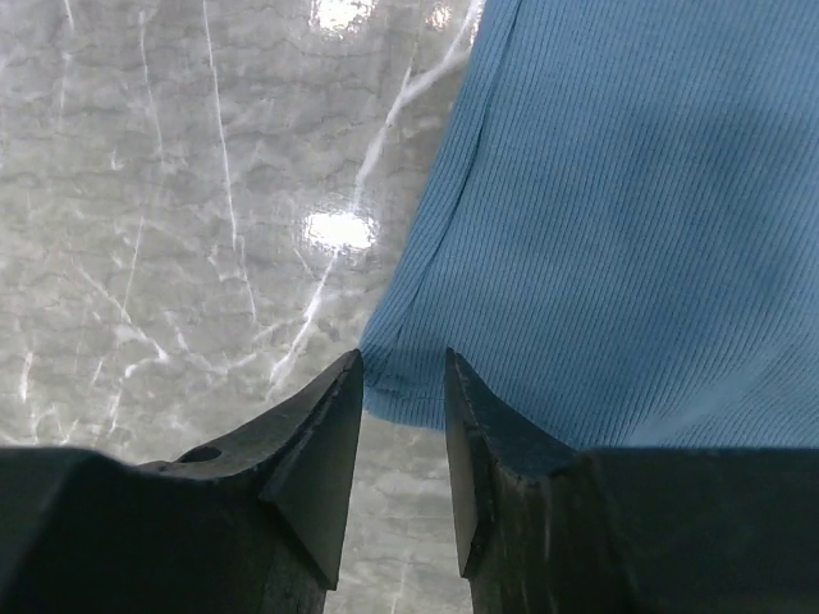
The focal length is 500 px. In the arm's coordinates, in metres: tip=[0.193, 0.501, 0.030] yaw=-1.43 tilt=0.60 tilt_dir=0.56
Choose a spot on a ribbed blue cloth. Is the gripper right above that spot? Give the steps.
Ribbed blue cloth: at (612, 252)
Going straight down, the gripper lands at: (407, 359)
Offset right in the picture ≈ 0.056 m
Offset up in the picture ≈ 0.037 m
Picture right, in the arm's axes = (cos(yaw), sin(yaw)) = (cos(-1.43), sin(-1.43)) = (0.140, -0.990)
Picture up, in the arm's axes = (-sin(yaw), cos(yaw)) = (0.990, 0.140)
Move = offset right × picture right + offset up × picture up = 0.056 × (0.140, -0.990) + 0.037 × (0.990, 0.140) = (0.044, -0.050) m
New position = tip + move = (0.193, 0.501) + (0.044, -0.050) = (0.237, 0.451) m
Length of the move = √(0.044² + (-0.050)²) = 0.067 m
Lined up (within 0.02 m)? 0.067 ≥ 0.02, so no
